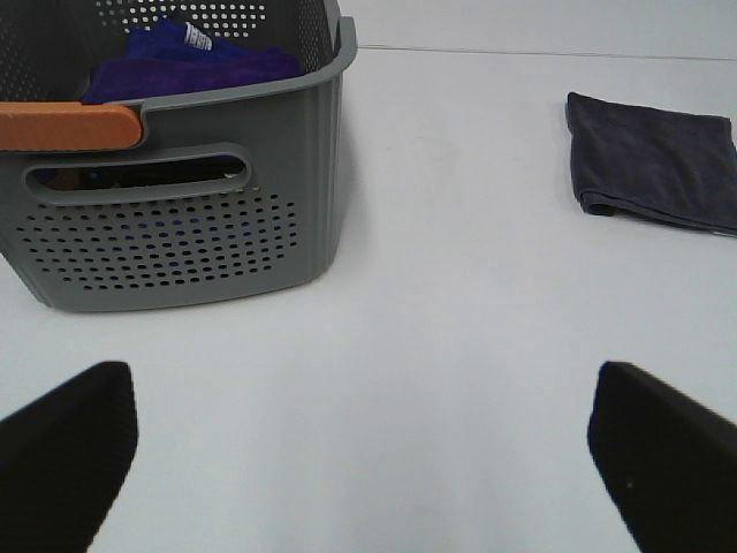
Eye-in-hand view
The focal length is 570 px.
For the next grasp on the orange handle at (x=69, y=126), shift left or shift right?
left
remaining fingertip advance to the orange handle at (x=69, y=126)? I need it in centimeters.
14.9
